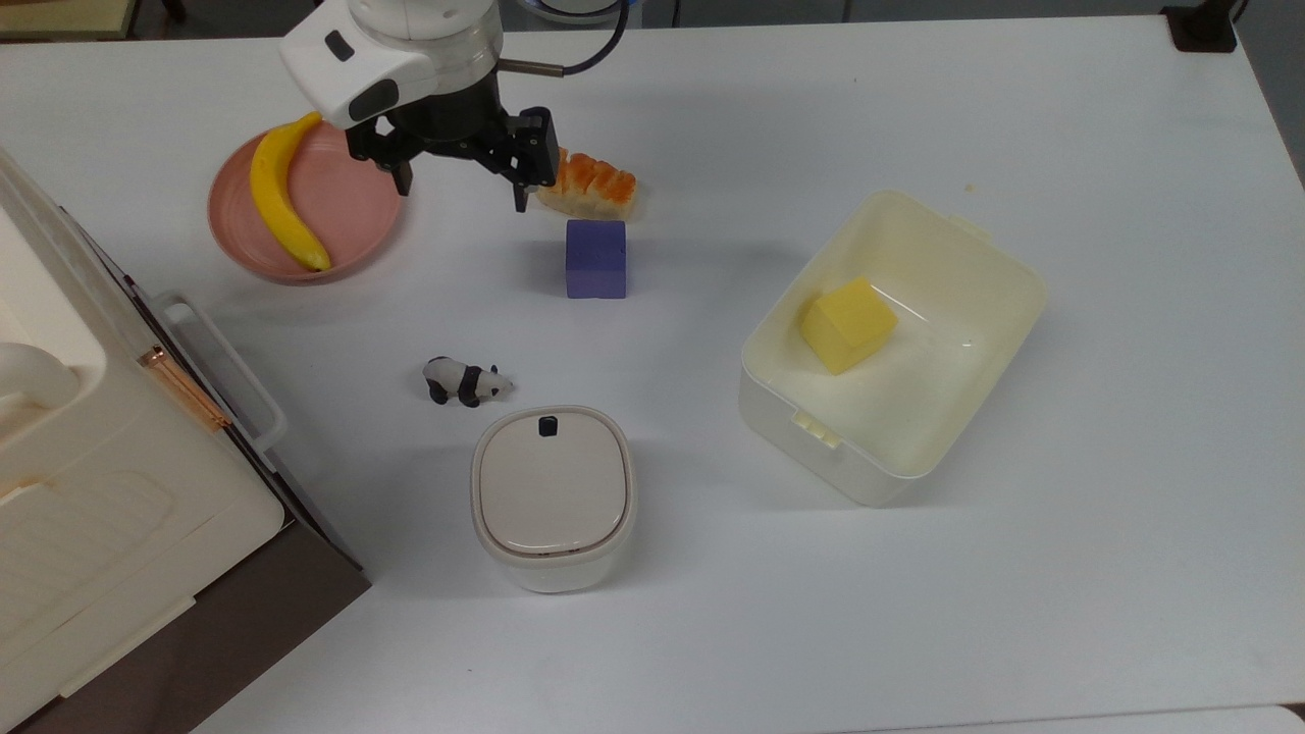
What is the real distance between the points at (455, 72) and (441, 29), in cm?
3.6
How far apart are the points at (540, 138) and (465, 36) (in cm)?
12.0
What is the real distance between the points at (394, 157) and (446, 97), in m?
0.123
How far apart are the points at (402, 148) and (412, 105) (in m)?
0.082
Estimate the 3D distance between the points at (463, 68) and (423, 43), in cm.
3.4
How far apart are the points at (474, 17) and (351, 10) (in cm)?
6.9
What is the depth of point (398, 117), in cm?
60.2
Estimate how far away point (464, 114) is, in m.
0.588
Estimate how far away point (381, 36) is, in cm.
51.1
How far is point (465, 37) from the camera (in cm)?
52.1
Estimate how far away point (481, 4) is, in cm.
51.5
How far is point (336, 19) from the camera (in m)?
0.528
